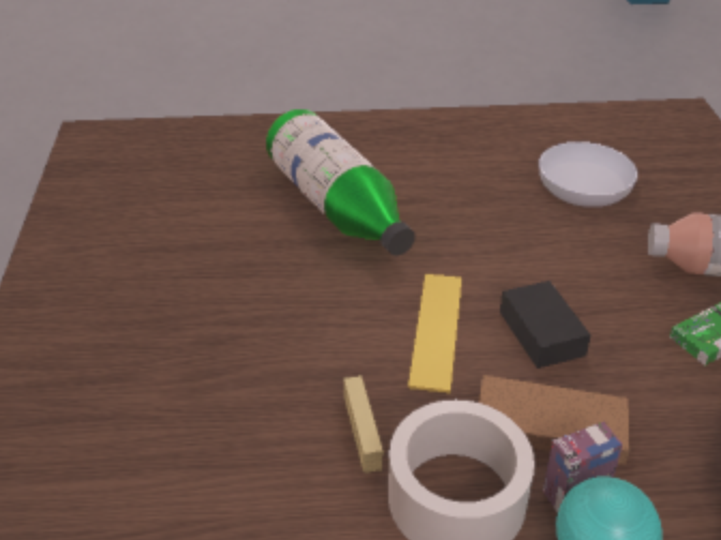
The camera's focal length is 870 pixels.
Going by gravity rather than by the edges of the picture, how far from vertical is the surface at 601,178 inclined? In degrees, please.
89 deg
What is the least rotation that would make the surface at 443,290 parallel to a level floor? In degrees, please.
0 deg
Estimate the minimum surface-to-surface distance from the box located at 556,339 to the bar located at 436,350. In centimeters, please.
3.7 cm
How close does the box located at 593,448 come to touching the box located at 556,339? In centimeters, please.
10.6 cm
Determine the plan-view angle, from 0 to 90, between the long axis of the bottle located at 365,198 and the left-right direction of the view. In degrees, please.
59 deg
